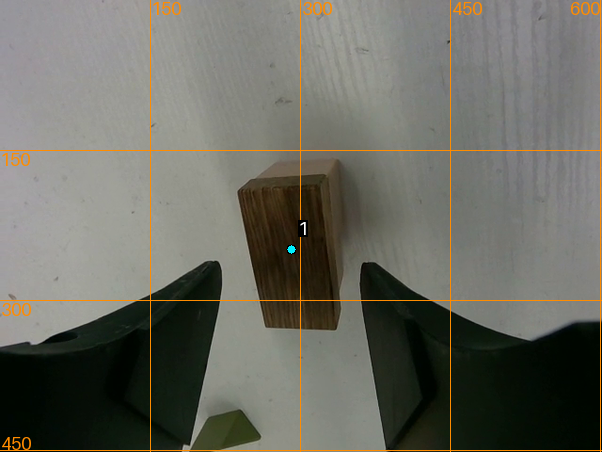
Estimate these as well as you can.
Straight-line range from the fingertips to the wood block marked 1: 2.7 cm.
